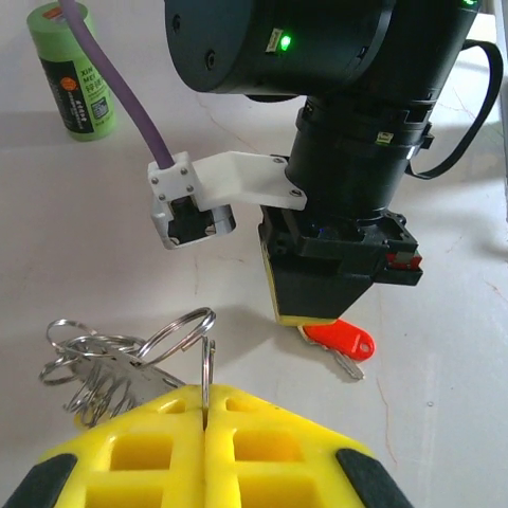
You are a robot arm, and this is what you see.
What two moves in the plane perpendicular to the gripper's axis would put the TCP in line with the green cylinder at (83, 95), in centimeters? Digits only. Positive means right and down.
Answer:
(-10.5, -4.0)
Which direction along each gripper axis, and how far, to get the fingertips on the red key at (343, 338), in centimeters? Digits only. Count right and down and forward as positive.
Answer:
(9.0, 9.4, 15.0)
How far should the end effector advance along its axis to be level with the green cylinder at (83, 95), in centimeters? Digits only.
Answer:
31.2
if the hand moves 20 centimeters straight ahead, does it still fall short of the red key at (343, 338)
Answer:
No
